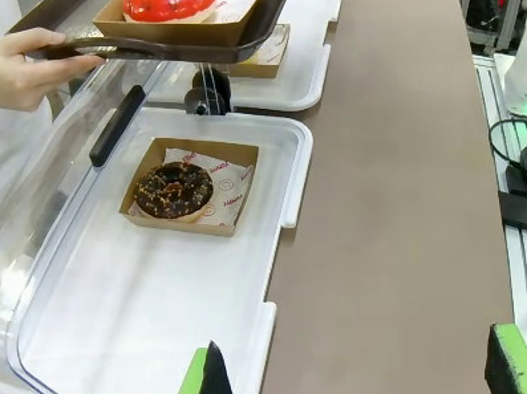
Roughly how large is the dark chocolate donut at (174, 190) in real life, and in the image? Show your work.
Physical size ≈ 9.2 cm
Edge pixels: (137, 203), (210, 178)
Apparent size = sqrt((210 - 137)^2 + (203 - 178)^2) = 77 px
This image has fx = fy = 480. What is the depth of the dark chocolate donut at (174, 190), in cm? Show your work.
Depth = focal length * physical size / apparent size = 480 * 9.2 / 77 = 57.4 cm
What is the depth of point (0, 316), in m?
0.29
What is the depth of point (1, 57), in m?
0.37
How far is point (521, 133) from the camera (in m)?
0.91
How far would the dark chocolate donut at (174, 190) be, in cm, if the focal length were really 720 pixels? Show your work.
Depth = focal length * physical size / apparent size = 720 * 9.2 / 77 = 86.0 cm
